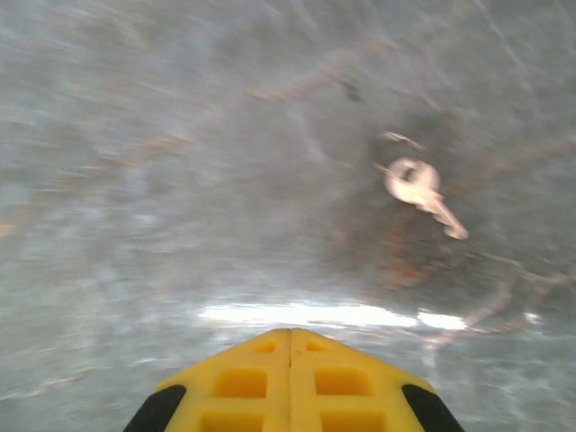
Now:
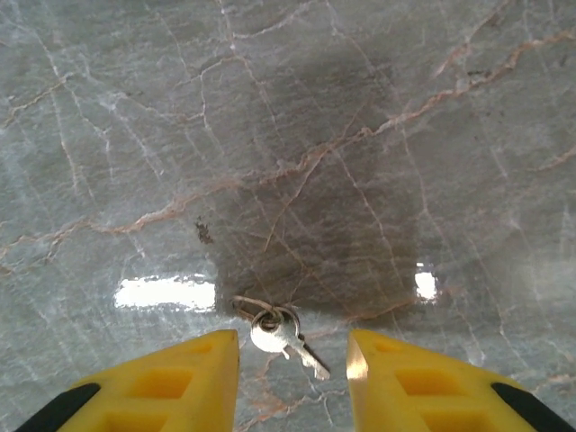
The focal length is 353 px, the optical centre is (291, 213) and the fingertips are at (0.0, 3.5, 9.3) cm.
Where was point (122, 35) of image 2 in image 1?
out of view
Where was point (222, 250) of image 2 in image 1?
[368, 106]
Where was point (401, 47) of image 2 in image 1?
out of view
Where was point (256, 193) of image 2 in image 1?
[402, 48]
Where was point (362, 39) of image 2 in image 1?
out of view
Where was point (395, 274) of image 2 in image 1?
[538, 120]
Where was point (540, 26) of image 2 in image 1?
out of view
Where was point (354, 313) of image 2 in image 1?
[493, 165]
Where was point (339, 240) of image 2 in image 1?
[480, 88]
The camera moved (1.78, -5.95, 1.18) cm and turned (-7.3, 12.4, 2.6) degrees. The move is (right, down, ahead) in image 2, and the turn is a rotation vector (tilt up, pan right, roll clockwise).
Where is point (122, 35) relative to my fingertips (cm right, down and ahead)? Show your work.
Match in image 1: out of view, so can't triangulate
Depth by eye ~ 8.5 cm
Right of the camera = (x - centre x) * depth / focal length = (122 - 291) * 8.5 / 353 = -4.1 cm
Down from the camera = (y - centre y) * depth / focal length = (35 - 213) * 8.5 / 353 = -4.3 cm
From the fingertips = (right, down, depth) - fingertips = (-4.1, -4.3, 8.5) - (0.0, 3.5, 9.3) = (-4.1, -7.8, -0.8) cm
If I closed now, would that point be between the fingertips? no
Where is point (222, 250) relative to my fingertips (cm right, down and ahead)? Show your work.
Match in image 1: (368, 106)
Lens distortion: small
Corrected for the turn = (368, 106) rotated by (7.3, -12.4, -2.6) degrees = (286, 56)
Parallax in y = 56 - 250 = -194 px
Pixels from centre = 56 - 213 = -157 px
Depth = (focal length * move down - pixels from centre * move ahead) / parallax = (353 * (-5.95) - (-157) * 1.18) / (-194) = (-2100.35 - (-185.26)) / (-194) = -1915.09 / (-194) = 9.9 cm
Right of the camera = (x - centre x) * depth / focal length = (222 - 291) * 9.9 / 353 = -1.9 cm
Down from the camera = (y - centre y) * depth / focal length = (250 - 213) * 9.9 / 353 = 1.0 cm
From the fingertips = (right, down, depth) - fingertips = (-1.9, 1.0, 9.9) - (0.0, 3.5, 9.3) = (-1.9, -2.5, 0.6) cm
If I closed now, would that point be between the fingertips? no
